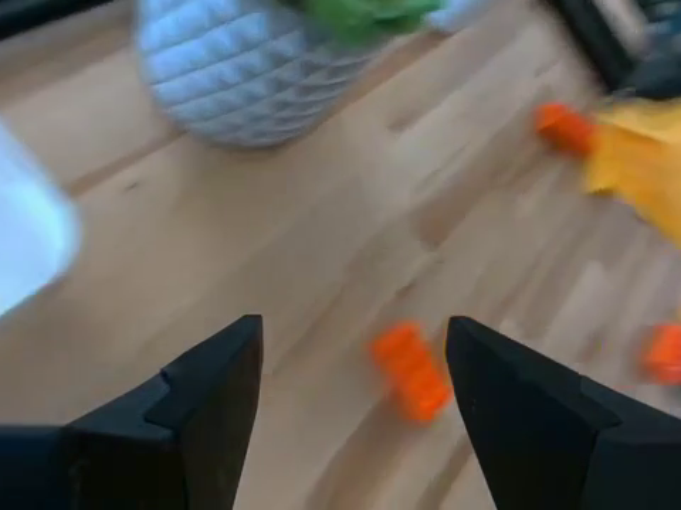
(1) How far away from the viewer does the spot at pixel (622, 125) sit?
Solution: Approx. 196 millimeters.
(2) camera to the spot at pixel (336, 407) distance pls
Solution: Approx. 302 millimeters.
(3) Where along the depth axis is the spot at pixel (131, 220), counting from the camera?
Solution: Approx. 264 millimeters.
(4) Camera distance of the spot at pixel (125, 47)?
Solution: Approx. 286 millimeters.
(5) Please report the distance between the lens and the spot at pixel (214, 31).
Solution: Approx. 214 millimeters.
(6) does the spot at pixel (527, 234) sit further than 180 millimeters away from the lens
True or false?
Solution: True.
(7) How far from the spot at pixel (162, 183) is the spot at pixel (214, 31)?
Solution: Approx. 102 millimeters.
